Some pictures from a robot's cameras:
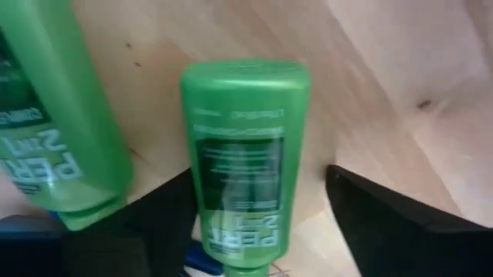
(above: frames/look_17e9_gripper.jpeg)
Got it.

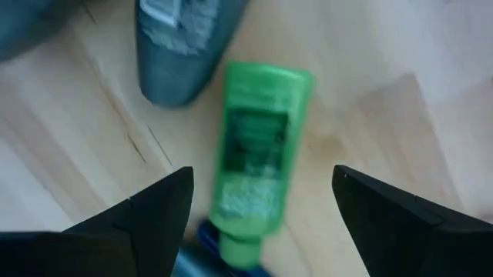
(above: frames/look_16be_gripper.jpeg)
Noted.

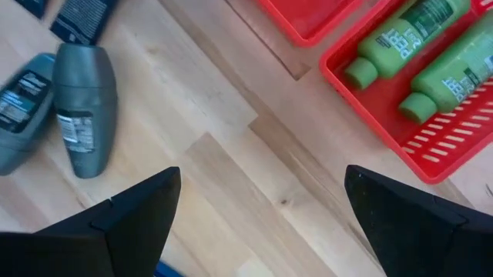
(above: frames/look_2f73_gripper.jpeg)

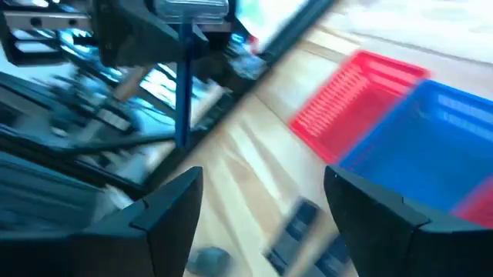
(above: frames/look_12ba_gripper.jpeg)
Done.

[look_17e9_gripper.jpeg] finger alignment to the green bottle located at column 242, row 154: Left 1.1 cm, up 2.5 cm
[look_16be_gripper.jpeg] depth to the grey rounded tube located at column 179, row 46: 9.4 cm
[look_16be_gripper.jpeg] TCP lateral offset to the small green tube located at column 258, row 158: Left 0.5 cm
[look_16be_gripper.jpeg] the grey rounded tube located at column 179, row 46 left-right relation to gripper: Left
